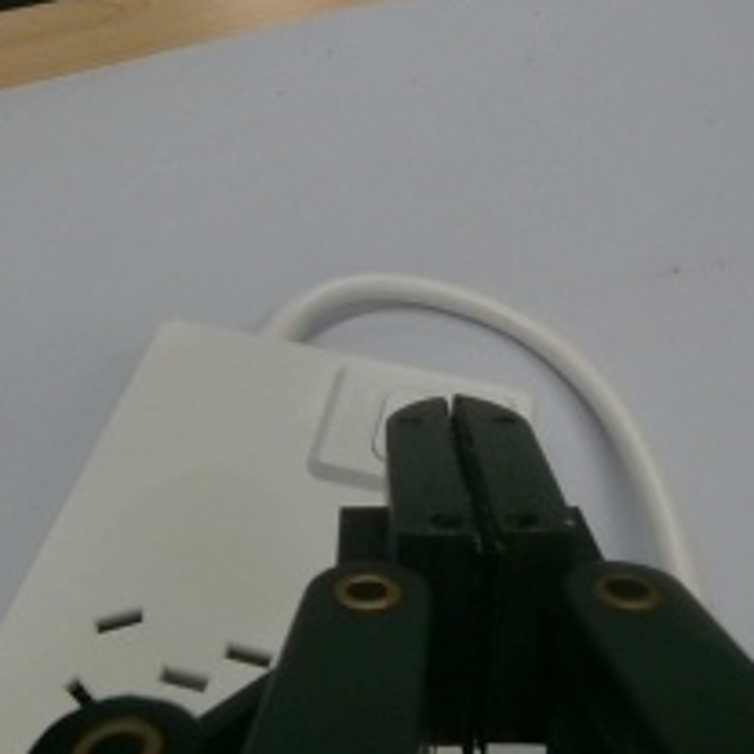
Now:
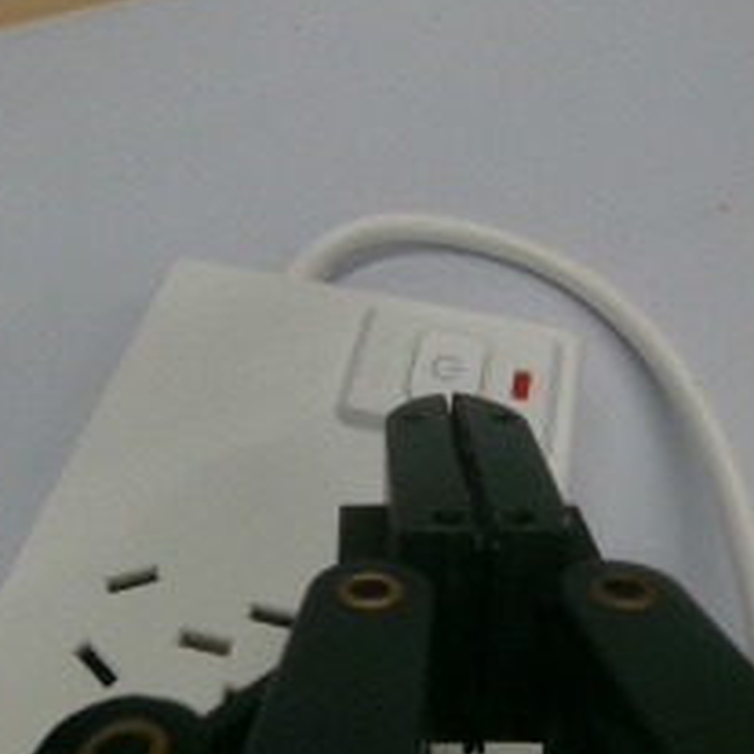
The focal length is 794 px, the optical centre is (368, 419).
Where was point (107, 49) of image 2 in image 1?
[102, 111]
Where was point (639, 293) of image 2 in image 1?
[594, 350]
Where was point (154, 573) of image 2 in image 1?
[140, 614]
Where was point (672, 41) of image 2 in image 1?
[631, 111]
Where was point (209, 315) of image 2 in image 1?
[193, 373]
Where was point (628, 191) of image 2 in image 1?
[586, 253]
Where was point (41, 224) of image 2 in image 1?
[38, 279]
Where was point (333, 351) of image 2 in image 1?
[306, 409]
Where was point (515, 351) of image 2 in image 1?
hidden
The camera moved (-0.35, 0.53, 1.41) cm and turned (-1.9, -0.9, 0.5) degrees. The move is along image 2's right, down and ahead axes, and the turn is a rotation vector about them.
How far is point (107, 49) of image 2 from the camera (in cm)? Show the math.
Match in image 1: (102, 111)
Lens distortion: small
Corrected for the turn = (102, 111) rotated by (1.9, 0.9, -0.5) degrees = (110, 84)
Parallax in y = 84 - 49 = 35 px
Pixels from centre = 84 - 419 = -335 px
Depth = (focal length × move down - pixels from centre × move ahead) / parallax = (794 × 0.53 - (-335) × 1.41) / 35 = (420.82 - (-472.35)) / 35 = 893.17 / 35 = 25.5 cm
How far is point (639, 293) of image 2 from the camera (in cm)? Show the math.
Match in image 1: (594, 350)
Lens distortion: small
Corrected for the turn = (594, 350) rotated by (1.9, 0.9, -0.5) degrees = (608, 321)
Parallax in x = 608 - 639 = -31 px
Pixels from centre = 608 - 368 = 240 px
Depth = (focal length × move right - pixels from centre × move ahead) / parallax = (794 × (-0.35) - 240 × 1.41) / (-31) = (-277.9 - 338.4) / (-31) = -616.3 / (-31) = 19.9 cm
